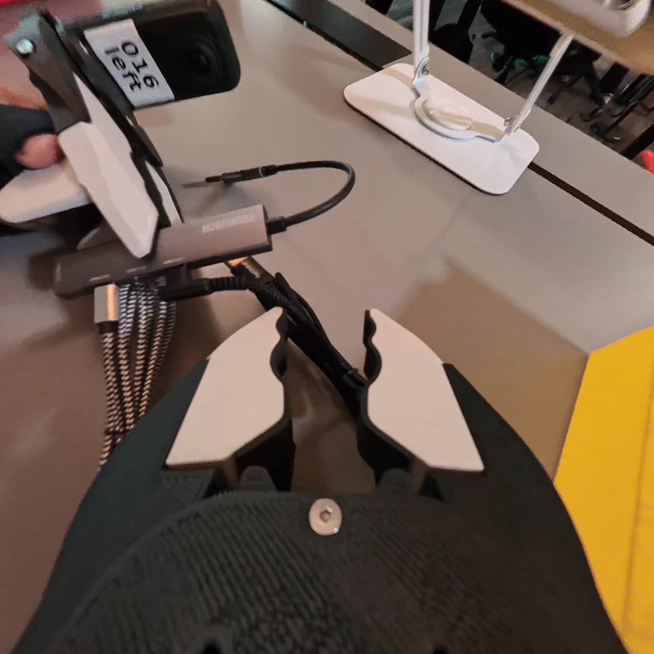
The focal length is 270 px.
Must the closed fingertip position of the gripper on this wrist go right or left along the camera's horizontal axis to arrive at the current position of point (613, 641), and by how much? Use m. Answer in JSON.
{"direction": "right", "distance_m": 0.043}

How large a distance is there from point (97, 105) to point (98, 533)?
7.05 inches

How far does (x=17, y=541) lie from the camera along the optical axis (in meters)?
0.119

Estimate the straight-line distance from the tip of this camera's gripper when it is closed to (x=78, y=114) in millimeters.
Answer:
134

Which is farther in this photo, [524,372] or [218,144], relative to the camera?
[218,144]

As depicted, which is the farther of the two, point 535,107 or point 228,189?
point 535,107

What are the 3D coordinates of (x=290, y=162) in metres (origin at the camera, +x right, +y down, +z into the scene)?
(-0.034, -0.156, 0.261)

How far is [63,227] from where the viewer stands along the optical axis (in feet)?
0.614

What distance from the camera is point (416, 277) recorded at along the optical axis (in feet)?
0.742

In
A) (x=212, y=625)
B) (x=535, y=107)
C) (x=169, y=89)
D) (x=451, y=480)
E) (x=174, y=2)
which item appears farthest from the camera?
(x=535, y=107)

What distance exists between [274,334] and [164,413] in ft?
0.149

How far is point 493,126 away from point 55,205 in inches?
17.50

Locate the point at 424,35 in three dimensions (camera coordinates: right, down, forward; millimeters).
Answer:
(110, -330, 311)

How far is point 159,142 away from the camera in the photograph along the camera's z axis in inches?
9.41

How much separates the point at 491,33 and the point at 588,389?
239.5 centimetres

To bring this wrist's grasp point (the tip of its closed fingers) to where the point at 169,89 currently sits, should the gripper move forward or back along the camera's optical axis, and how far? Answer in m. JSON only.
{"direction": "forward", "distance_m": 0.041}

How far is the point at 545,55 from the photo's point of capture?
1.514 metres

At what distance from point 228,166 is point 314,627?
288 mm

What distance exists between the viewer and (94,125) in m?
0.116

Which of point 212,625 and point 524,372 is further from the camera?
point 524,372

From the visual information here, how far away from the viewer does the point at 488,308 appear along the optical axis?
0.741 ft

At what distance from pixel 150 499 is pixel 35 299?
182 mm

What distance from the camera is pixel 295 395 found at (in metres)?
0.167

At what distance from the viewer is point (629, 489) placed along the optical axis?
128 mm

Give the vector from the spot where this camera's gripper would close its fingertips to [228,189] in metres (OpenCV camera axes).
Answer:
(-0.082, -0.108, 0.085)

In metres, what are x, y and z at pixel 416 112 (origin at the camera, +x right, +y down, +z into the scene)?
(0.107, -0.257, 0.329)

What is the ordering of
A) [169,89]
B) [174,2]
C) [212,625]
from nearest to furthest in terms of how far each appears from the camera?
[212,625] → [174,2] → [169,89]
